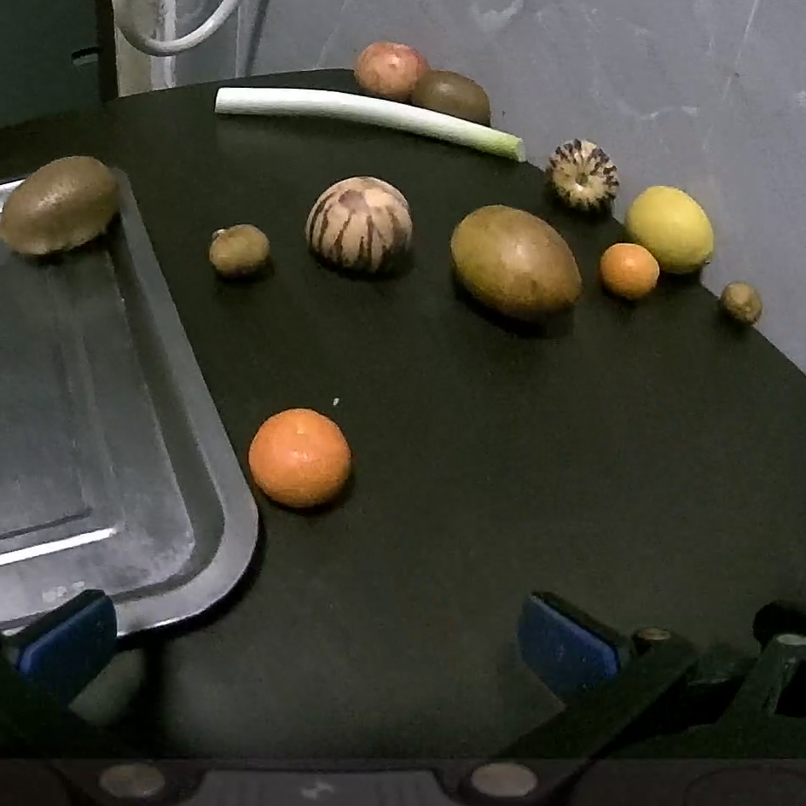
Which side edge of the image, left or right, would the lemon reach first if pushed sideways along the shortest route out?
a: right
b: left
-> a
If the camera pans steadily, which direction, left or right, makes the brown kiwi drop out of view soonest?
a: left
b: right
-> b
Placing cropped thumbnails of the leek and the large brown fruit at pixel x=515, y=261 side by side in their original left-to-right order, which would be at the left end, the large brown fruit at pixel x=515, y=261 or the leek?
a: the leek
b: the large brown fruit
-> a
Starting at the middle of the photo, does the path to the ribbed striped fruit at pixel x=582, y=173 head towards or away from the left border?
a: towards
b: away from
-> b
In a copy of this image mirrored top-to-bottom, is the orange at pixel x=300, y=455 to the left or right of the brown kiwi?
a: right
b: left
-> a
A rangefinder aimed at the brown kiwi accidentally measured the reddish fruit at pixel x=391, y=67 instead. Is the resulting reading for the brown kiwi too high or too low?
a: too low
b: too high
-> b
